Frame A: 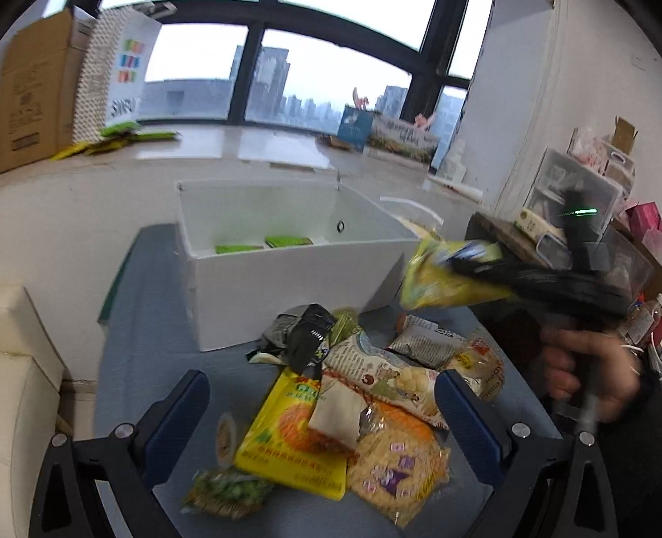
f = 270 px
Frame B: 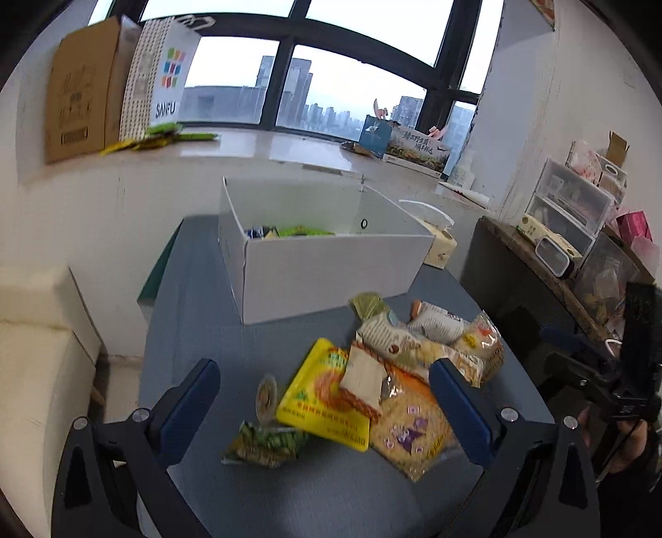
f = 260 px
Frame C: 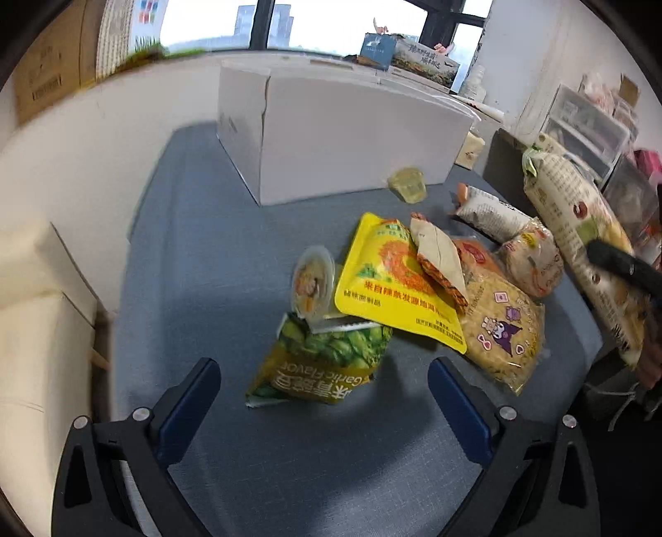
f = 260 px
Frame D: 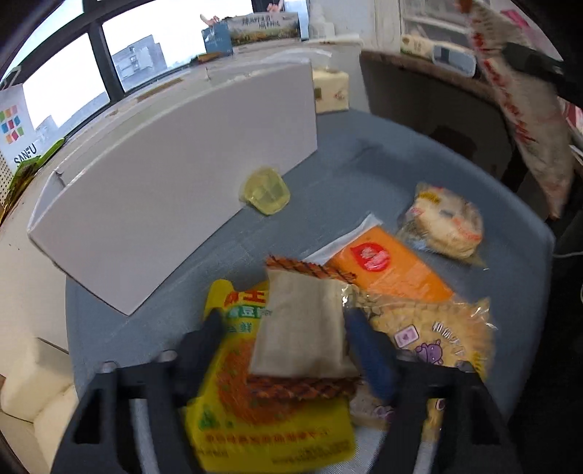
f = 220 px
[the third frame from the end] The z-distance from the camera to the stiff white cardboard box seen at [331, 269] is 303 millimetres.
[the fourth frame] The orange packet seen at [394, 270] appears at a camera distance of 144 millimetres.
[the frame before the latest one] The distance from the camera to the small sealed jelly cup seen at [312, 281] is 146 millimetres.
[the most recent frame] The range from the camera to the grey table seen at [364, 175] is 227 millimetres.
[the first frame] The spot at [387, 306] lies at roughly 414 millimetres from the camera.
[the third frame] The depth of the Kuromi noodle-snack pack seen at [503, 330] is 151 millimetres.
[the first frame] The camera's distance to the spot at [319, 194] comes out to 476 millimetres.
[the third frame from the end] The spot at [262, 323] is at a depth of 308 millimetres.
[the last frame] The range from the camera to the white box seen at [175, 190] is 147 millimetres.
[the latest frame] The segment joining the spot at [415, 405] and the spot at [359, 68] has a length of 773 millimetres.
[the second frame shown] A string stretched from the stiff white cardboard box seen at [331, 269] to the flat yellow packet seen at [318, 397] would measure 150 millimetres.
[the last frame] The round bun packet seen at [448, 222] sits 154 millimetres from the camera.
